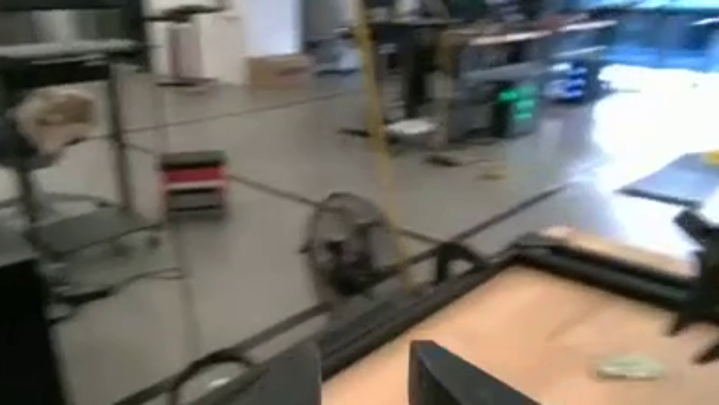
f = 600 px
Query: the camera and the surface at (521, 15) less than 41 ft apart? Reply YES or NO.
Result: YES.
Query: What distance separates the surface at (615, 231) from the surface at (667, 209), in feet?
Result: 1.8 ft.
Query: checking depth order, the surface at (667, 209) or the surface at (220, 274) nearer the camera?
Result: The surface at (220, 274).
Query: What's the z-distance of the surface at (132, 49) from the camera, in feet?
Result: 8.6 ft.
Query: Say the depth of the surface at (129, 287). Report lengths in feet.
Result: 8.4 ft.
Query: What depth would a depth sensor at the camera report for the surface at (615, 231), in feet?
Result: 10.5 ft.
